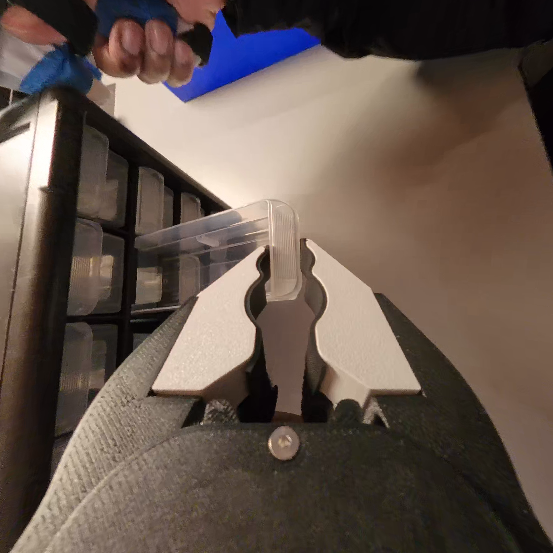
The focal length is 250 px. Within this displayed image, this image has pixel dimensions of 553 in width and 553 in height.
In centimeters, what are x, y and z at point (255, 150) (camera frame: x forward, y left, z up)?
(34.7, 2.9, 17.4)

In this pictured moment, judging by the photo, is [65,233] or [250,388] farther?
[65,233]

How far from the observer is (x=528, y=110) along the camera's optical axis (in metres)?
0.239

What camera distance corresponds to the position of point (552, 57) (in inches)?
10.43

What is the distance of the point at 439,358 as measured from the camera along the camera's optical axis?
7.0 centimetres

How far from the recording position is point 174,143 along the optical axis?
0.403 metres

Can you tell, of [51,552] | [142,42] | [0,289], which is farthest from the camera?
[142,42]

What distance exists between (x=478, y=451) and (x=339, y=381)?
3.1cm

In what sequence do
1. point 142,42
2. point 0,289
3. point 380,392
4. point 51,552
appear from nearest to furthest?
point 51,552
point 380,392
point 0,289
point 142,42

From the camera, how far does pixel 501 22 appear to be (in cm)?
21.4

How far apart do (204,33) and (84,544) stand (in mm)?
276

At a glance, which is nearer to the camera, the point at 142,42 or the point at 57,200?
the point at 57,200

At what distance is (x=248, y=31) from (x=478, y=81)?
245 mm

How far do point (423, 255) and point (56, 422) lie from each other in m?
0.304

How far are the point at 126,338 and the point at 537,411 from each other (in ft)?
1.092

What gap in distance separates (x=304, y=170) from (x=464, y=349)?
10.27 inches

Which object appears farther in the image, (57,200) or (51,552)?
(57,200)

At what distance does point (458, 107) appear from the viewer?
26.2cm

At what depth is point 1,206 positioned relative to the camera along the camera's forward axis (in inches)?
5.51

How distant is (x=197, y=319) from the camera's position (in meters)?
0.086

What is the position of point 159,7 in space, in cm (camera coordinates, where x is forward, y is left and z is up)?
(16.7, 7.7, 17.7)

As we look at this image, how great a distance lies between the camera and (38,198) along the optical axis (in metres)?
0.130

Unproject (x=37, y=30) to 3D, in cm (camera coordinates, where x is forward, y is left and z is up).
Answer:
(13.0, 12.1, 12.5)
